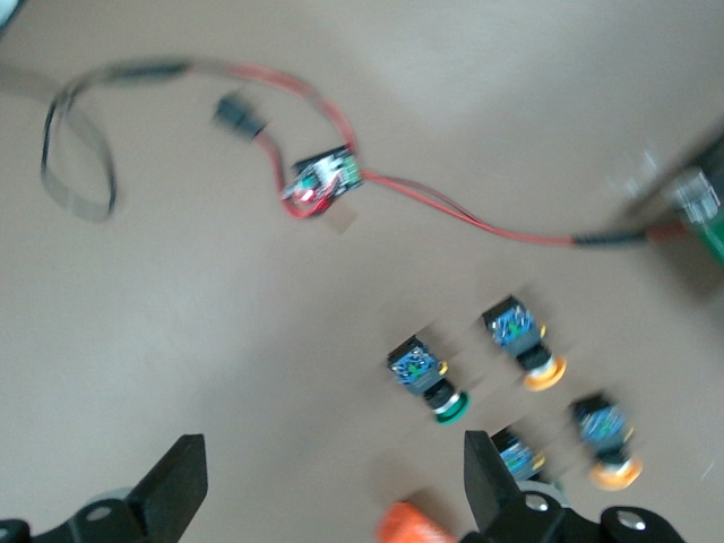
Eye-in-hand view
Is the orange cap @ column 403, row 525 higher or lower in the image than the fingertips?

lower

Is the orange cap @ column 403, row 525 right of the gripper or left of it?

right

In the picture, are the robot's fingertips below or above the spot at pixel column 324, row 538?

above

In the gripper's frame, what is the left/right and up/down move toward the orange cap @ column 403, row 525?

1.8 in to the right, 7.8 in down

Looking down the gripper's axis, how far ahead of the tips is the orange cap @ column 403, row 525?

9.4 in

